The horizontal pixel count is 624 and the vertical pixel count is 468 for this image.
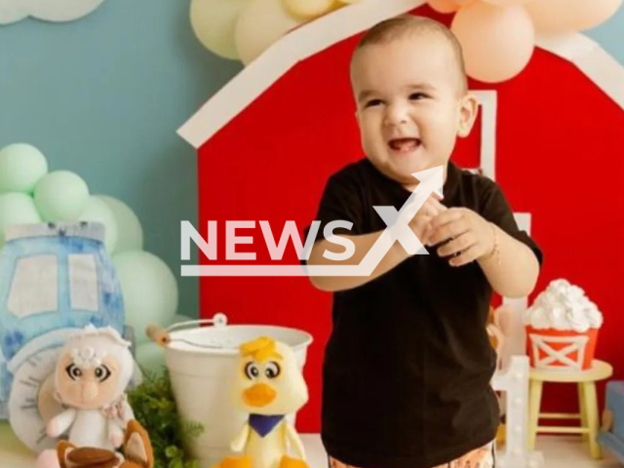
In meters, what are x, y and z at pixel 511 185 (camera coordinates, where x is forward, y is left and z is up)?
(1.76, -0.39, 0.10)

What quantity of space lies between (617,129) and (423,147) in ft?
3.24

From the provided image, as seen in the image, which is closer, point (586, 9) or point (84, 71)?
point (586, 9)

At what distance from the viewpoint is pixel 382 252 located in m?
0.82

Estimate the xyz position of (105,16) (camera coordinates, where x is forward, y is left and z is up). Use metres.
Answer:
(2.08, 0.48, 0.51)

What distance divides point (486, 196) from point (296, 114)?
2.92 ft

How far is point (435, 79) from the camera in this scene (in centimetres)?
88

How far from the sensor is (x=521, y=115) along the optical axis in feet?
5.74

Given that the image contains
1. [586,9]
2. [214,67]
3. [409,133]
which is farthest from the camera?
[214,67]

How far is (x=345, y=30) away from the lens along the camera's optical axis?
1712mm

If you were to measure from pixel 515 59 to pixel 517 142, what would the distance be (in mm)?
195

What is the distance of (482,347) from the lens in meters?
0.94

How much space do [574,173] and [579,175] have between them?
0.01m

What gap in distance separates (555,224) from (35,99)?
1.22 meters

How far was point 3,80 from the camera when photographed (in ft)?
6.91

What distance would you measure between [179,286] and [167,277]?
0.22 metres

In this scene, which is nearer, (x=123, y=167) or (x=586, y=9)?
(x=586, y=9)

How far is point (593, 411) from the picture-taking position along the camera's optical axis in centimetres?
169

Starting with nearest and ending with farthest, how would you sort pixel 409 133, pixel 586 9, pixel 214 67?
pixel 409 133, pixel 586 9, pixel 214 67

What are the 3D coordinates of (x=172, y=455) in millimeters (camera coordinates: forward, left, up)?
(1601, 250, -397)

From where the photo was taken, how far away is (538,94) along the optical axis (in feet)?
5.70

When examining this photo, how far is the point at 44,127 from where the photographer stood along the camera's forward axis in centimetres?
212

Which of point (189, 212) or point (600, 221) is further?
point (189, 212)
